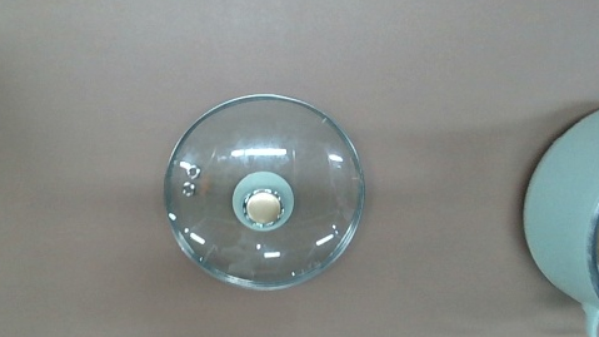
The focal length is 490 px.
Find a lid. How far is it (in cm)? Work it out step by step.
Pixel: (211, 228)
Opposite edges: (167, 172), (362, 211)
Span in the image = √((362 − 167)² + (211 − 172)²) = 199 px
Real span ≈ 23.7 cm
Distance from the camera = focal length × real span ÷ span in the image = 490 × 23.7 ÷ 199 = 58.4 cm
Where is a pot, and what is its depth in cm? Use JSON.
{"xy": [567, 214], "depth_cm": 48.7}
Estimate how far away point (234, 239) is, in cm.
59.5
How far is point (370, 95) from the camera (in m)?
0.553
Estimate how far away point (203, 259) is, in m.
0.598
